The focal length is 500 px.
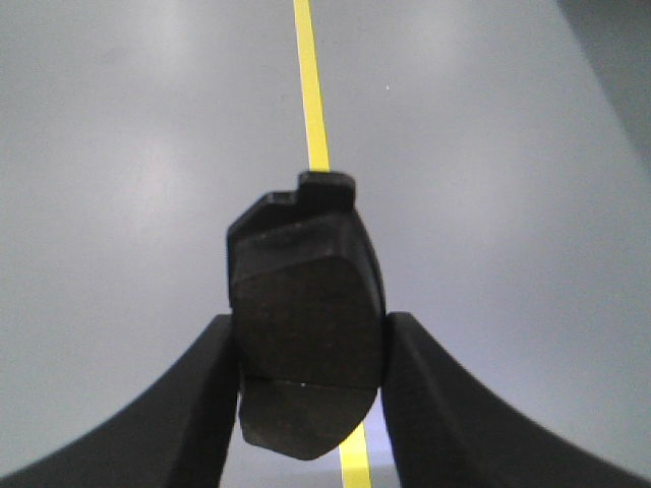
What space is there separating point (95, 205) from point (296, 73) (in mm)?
719

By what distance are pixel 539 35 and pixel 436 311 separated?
3.935 ft

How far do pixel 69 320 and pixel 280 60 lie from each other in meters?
0.978

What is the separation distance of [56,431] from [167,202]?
55.3 centimetres

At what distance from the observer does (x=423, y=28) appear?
5.778 ft

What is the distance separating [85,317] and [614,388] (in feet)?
3.838

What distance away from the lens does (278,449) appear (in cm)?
13.0

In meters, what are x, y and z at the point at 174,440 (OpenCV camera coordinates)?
(-0.020, 0.031, 0.072)

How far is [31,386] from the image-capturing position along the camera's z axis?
1.012m

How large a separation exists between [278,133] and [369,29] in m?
0.591

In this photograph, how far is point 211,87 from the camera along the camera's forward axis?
1501 mm

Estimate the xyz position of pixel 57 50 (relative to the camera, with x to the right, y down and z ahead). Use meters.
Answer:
(-0.781, -0.528, 1.542)

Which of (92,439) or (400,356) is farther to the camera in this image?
(400,356)

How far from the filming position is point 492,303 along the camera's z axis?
1206 millimetres

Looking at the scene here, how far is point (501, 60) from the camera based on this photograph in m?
1.707

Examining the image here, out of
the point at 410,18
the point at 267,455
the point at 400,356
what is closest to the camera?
the point at 400,356

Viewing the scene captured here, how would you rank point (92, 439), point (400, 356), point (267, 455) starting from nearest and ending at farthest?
point (92, 439) < point (400, 356) < point (267, 455)

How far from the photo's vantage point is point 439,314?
117.7 cm

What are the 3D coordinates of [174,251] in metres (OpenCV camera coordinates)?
(-0.329, 0.068, 1.190)

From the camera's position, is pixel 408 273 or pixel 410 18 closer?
pixel 408 273

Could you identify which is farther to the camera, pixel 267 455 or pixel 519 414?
pixel 267 455

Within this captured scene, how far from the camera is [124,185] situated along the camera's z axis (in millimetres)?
1285

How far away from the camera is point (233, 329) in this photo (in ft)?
0.380
